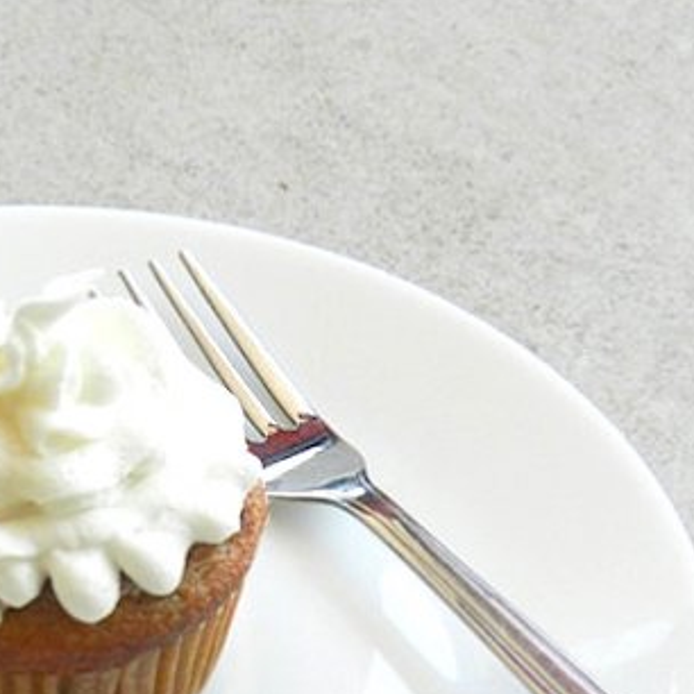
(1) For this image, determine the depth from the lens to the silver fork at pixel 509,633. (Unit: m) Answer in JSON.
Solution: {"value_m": 0.490}
